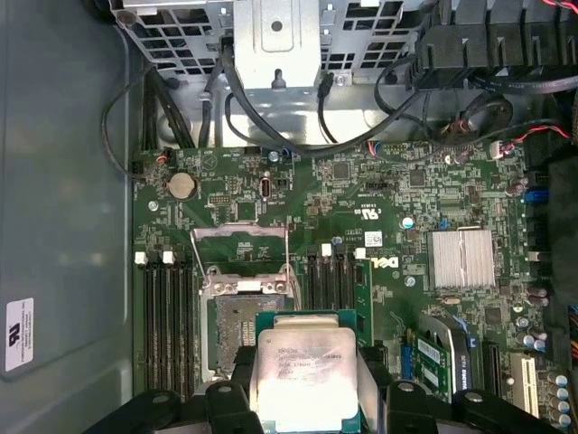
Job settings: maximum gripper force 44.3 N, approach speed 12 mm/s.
Report the point-to-point distance between the spot at pixel x=120, y=117 and the spot at pixel x=240, y=231. In mm, please. A rough figure will do. Format: JSON
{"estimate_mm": 124}
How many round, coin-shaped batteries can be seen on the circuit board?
There is one coin-shaped battery on the board.
Give me the range from the camera to the finned heatsink at pixel x=462, y=257. In mm, please. A rough figure will do. Format: JSON
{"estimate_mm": 260}
depth from camera for the spot at pixel x=240, y=231
In mm, please. A rough figure will do. Format: JSON
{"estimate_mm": 275}
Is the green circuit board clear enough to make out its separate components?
Yes, the board is lit and sharp enough to make out its separate components.
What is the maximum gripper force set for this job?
44.3 N
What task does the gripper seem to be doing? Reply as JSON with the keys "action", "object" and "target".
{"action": "install or remove", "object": "processor", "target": "motherboard socket"}
The spot at pixel x=69, y=276 and the spot at pixel x=549, y=367: how much farther off is the second one (mm)? A rough figure will do. Format: JSON
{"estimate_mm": 58}
